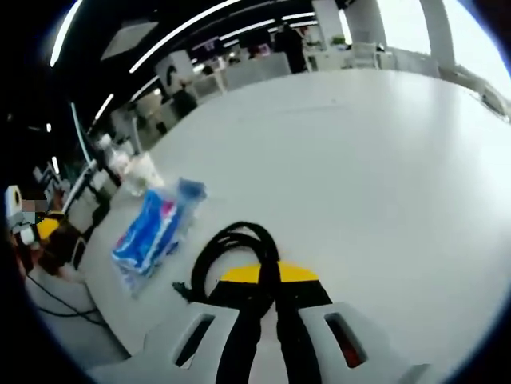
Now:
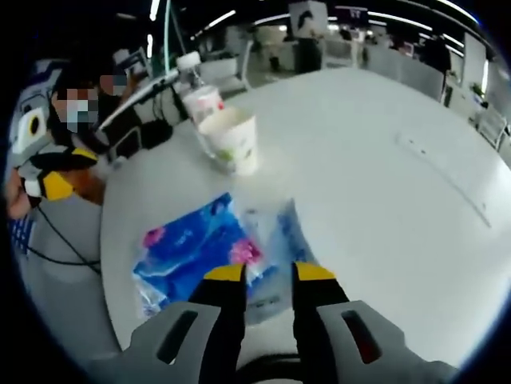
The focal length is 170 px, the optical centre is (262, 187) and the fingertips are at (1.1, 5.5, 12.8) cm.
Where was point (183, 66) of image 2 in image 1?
[103, 144]
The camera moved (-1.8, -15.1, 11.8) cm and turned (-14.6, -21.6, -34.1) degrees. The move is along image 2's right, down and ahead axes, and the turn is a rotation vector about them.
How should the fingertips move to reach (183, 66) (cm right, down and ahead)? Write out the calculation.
Match in image 1: (103, 144)
Lens distortion: too large to triangulate
Depth by eye ≈ 16.0 cm
Right of the camera ≈ -10.3 cm
Down from the camera ≈ -15.8 cm
Offset = (right, down, depth) - fingertips = (-10.3, -15.8, 16.0) - (1.1, 5.5, 12.8) = (-11.4, -21.3, 3.2) cm
Is that point where the fingertips would close? no
